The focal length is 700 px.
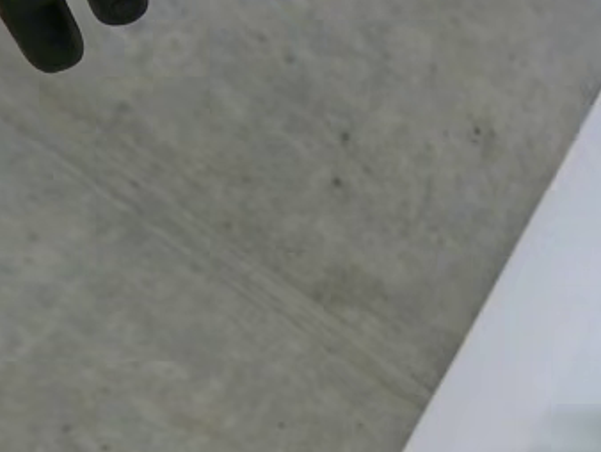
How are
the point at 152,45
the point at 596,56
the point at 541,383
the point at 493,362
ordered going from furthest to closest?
the point at 596,56 > the point at 152,45 > the point at 493,362 > the point at 541,383

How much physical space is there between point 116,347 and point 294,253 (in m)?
0.146

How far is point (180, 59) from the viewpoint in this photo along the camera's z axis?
548 millimetres

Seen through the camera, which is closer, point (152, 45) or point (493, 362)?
point (493, 362)

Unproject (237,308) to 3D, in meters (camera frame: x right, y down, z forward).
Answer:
(-0.046, 0.061, 0.516)

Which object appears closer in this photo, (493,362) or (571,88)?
(493,362)

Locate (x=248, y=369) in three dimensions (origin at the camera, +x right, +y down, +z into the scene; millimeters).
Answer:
(-38, 104, 508)

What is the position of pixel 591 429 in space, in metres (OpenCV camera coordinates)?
(0.135, 0.094, 0.317)

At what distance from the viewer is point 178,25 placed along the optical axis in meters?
0.554

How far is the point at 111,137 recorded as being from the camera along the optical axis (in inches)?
20.60

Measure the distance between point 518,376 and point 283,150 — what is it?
0.247 metres

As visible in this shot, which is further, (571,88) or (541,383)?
(571,88)

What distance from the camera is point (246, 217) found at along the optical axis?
532 mm

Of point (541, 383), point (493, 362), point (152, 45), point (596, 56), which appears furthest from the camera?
point (596, 56)

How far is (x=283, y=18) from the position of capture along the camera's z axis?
1.885 feet

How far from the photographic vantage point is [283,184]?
1.784 feet

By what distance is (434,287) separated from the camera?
1.813 feet

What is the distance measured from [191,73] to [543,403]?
351mm

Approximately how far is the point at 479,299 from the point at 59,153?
0.341 meters

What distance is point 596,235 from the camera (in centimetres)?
44.0

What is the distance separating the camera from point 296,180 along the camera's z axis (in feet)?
1.794

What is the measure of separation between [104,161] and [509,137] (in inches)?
13.20

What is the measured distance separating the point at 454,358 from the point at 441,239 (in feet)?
0.312
